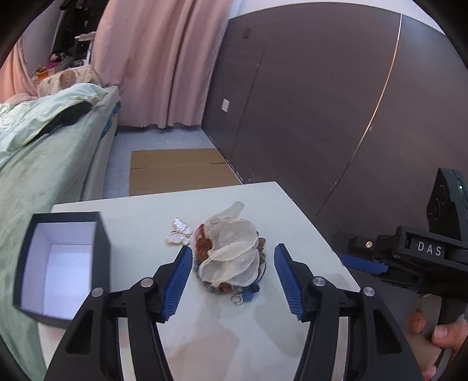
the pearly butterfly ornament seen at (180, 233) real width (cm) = 2.7
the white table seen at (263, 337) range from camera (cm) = 15.6
